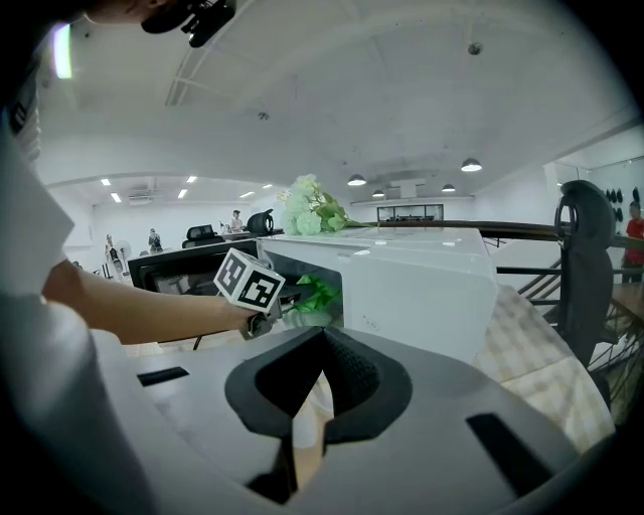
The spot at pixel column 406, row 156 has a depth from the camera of 12.6ft.
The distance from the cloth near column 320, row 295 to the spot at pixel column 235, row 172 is 11.6ft.
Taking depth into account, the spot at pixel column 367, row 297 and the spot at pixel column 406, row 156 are 17.6ft apart.
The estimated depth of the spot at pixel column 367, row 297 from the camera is 0.3ft.
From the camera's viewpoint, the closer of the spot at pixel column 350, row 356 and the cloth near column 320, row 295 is the spot at pixel column 350, row 356.
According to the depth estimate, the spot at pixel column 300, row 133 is 10.1ft from the camera.
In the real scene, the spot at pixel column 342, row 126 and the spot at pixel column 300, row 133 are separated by 3.3ft, point to point.
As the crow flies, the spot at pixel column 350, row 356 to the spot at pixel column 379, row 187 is 22.1ft.
